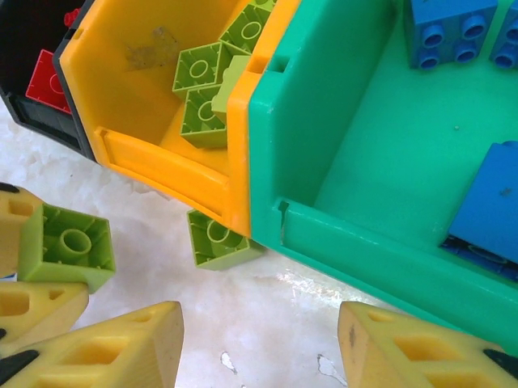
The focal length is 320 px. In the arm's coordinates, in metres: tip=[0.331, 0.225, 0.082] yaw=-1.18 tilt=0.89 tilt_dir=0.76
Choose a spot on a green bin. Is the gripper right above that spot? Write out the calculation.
Green bin: at (380, 259)
Where the gripper would land: (318, 317)
Gap right in the image ~ 0.034 m
Gap up in the image ~ 0.020 m
Image right, in the arm's axes = (cos(yaw), sin(yaw)) = (cos(-1.18), sin(-1.18)) = (0.381, -0.925)
Image up, in the arm's axes = (-sin(yaw), cos(yaw)) = (0.925, 0.381)
Move = gap right * image right + gap up * image up = 0.034 * (0.381, -0.925) + 0.020 * (0.925, 0.381) = (0.031, -0.024) m
New position = tip + move = (0.331, 0.225) + (0.031, -0.024) = (0.362, 0.201) m
Distance to move = sqrt(0.031**2 + (-0.024)**2) = 0.039 m
Lined up (within 0.02 m)? 0.039 >= 0.02, so no
